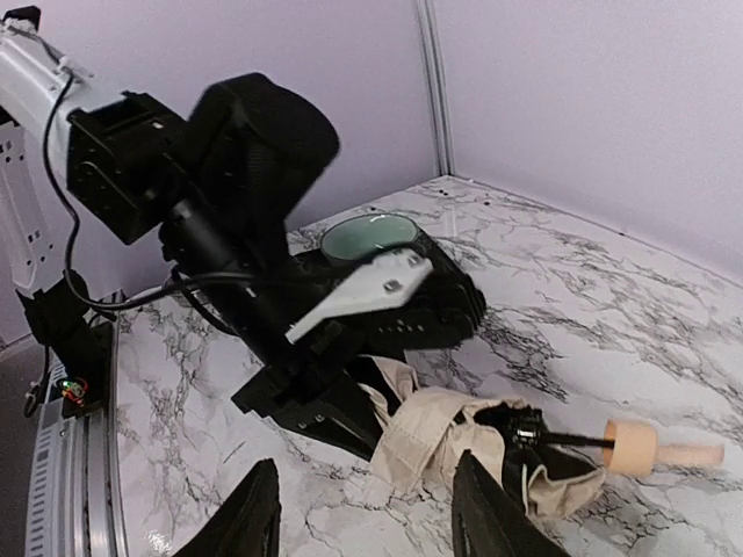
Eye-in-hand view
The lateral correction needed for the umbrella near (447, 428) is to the right.
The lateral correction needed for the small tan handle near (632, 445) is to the right.
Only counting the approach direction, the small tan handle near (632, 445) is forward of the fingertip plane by 1.5 inches.
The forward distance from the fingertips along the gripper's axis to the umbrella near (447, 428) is 3.1 inches.
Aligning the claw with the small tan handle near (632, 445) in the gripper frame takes 5.1 inches right and 2.0 inches down.
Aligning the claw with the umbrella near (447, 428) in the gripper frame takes 1.7 inches right and 2.6 inches down.
